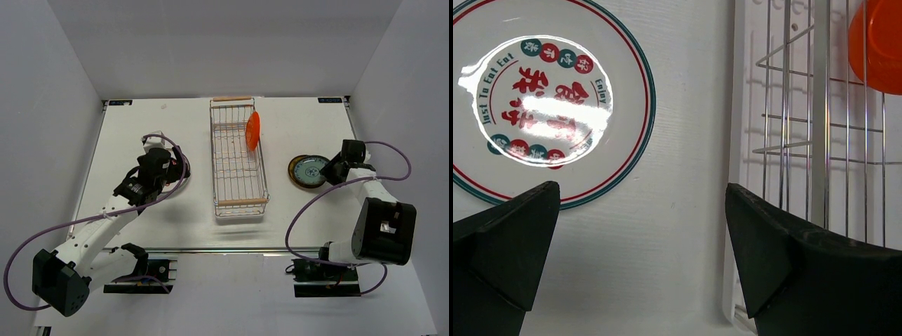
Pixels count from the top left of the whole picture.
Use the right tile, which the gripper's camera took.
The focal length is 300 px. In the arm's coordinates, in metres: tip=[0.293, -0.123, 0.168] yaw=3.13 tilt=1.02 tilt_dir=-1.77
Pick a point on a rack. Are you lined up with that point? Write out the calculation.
Rack: pixel (818, 122)
Where the gripper would land if lowered vertically: (603, 188)
Offset right in the picture ≈ 0.129 m
Offset up in the picture ≈ 0.047 m
Picture right, in the arm's axes = (cos(yaw), sin(yaw)) = (cos(3.13), sin(3.13)) = (-1.000, 0.012)
Picture up, in the arm's axes = (-sin(yaw), cos(yaw)) = (-0.012, -1.000)
Move = offset right × picture right + offset up × picture up = 0.129 × (-1.000, 0.012) + 0.047 × (-0.012, -1.000) = (-0.130, -0.045) m
Target = tip + move = (0.293, -0.123) + (-0.130, -0.045) = (0.163, -0.168) m
Distance to move = √((-0.130)² + (-0.045)²) = 0.138 m
Lined up (within 0.02 m)? 0.138 ≥ 0.02, so no
